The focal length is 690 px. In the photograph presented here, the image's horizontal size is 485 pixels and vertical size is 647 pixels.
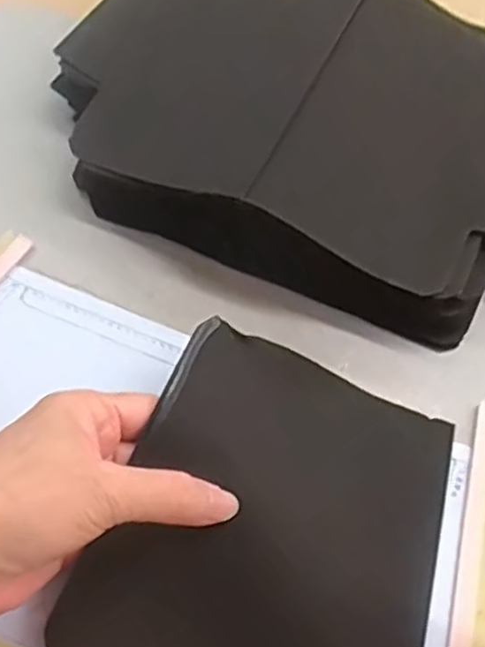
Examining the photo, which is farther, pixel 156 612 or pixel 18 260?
pixel 18 260

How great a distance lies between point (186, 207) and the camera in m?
0.358

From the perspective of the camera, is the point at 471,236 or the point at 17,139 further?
the point at 17,139

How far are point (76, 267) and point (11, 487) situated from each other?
15.7 cm

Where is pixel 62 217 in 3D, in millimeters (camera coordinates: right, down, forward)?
(-98, -57, 388)

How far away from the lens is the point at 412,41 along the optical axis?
1.285 feet

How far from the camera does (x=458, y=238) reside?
1.158ft

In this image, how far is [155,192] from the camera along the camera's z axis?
0.358 m

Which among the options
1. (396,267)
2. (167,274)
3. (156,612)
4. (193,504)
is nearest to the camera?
(193,504)

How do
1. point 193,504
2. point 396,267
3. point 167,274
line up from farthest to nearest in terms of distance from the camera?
point 167,274, point 396,267, point 193,504

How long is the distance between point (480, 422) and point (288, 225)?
0.444 feet

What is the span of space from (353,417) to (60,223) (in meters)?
0.190

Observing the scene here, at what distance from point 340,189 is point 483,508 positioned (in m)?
0.170

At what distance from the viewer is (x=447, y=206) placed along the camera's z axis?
1.171 ft

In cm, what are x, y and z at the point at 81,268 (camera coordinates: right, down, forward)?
(-8.6, -2.8, 37.7)

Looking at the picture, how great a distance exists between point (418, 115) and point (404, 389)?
0.470 ft

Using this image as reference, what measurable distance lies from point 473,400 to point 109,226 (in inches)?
8.39

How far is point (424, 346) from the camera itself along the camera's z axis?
36.0 centimetres

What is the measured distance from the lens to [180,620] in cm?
30.7

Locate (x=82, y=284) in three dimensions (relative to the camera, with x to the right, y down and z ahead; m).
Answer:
(-0.085, -0.020, 0.375)

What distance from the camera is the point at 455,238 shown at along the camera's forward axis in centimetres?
35.2

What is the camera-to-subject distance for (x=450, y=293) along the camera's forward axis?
34.3cm
